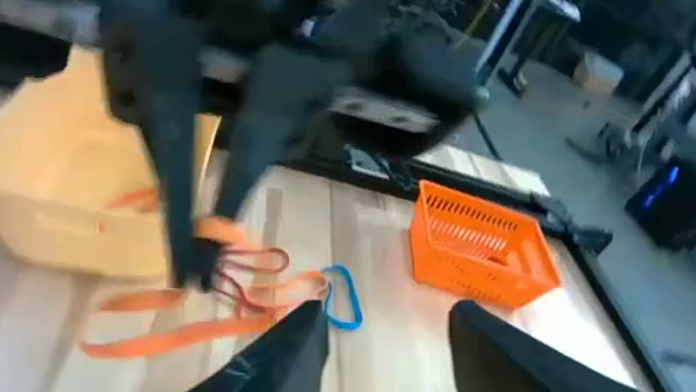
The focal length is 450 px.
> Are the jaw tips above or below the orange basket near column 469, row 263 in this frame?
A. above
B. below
B
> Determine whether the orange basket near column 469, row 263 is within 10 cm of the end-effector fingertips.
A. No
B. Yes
A
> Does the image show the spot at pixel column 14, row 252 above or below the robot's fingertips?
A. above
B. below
A
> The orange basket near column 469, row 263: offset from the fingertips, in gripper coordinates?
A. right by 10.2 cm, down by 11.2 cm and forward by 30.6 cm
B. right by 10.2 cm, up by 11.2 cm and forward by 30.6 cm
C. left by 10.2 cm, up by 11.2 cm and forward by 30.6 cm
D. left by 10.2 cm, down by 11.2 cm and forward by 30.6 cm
A
